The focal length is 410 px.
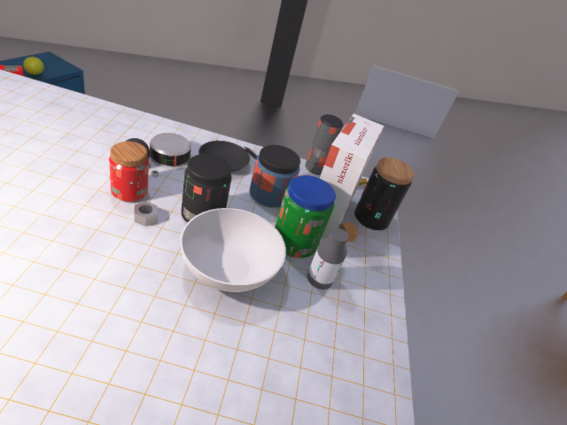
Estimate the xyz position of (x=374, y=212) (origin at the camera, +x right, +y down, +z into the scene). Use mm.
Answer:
(183, 1, 831)

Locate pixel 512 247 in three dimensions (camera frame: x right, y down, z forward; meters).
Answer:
(1.280, 0.196, 2.301)

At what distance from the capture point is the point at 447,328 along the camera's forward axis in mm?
1746

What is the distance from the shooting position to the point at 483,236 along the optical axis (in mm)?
2313

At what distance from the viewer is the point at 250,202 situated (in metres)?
0.840

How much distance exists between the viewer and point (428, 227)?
2.256 meters

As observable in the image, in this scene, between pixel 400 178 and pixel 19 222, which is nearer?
pixel 19 222

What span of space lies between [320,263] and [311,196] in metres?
0.112

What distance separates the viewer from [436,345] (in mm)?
1661

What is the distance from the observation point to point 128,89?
263.1cm

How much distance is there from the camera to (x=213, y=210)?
0.708 metres

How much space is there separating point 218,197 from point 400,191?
0.347 meters

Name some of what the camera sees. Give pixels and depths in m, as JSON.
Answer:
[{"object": "can", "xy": [322, 142], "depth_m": 0.916}, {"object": "box", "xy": [349, 163], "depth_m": 0.709}, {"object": "jar", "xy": [274, 174], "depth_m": 0.786}]

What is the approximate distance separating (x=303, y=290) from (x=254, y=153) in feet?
1.292

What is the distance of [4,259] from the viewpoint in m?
0.609

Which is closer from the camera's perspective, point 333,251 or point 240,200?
point 333,251

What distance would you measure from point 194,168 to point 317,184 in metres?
0.211
